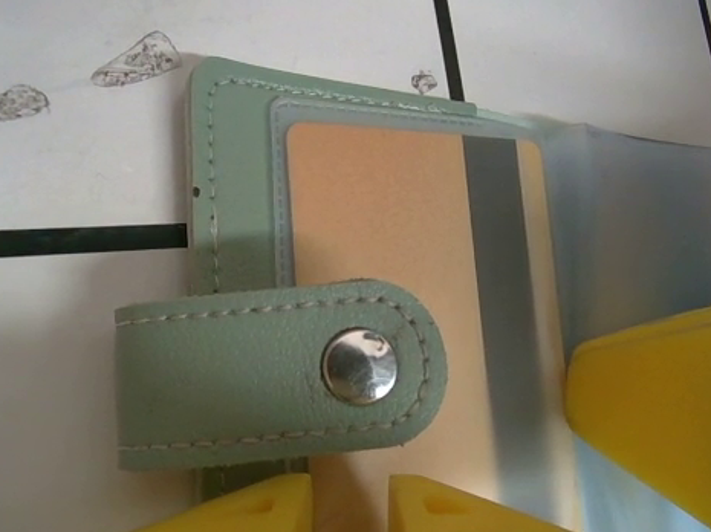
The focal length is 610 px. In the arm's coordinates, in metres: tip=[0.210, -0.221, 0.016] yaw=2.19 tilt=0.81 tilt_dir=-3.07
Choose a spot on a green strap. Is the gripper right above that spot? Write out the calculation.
Green strap: pixel (239, 378)
Spot straight below the gripper: (343, 499)
Offset right in the image ~ -0.022 m
Offset up in the image ~ 0.018 m
Image right, in the arm's axes = (cos(yaw), sin(yaw)) = (cos(2.19), sin(2.19)) = (-0.580, 0.814)
Image up, in the arm's axes = (-sin(yaw), cos(yaw)) = (-0.814, -0.580)
Move = offset right * image right + offset up * image up = -0.022 * (-0.580, 0.814) + 0.018 * (-0.814, -0.580) = (-0.002, -0.028) m
Target = tip + move = (0.210, -0.221) + (-0.002, -0.028) = (0.208, -0.249) m
Distance to move = sqrt((-0.002)**2 + (-0.028)**2) = 0.028 m
Lined up (within 0.02 m)? 0.028 >= 0.02, so no
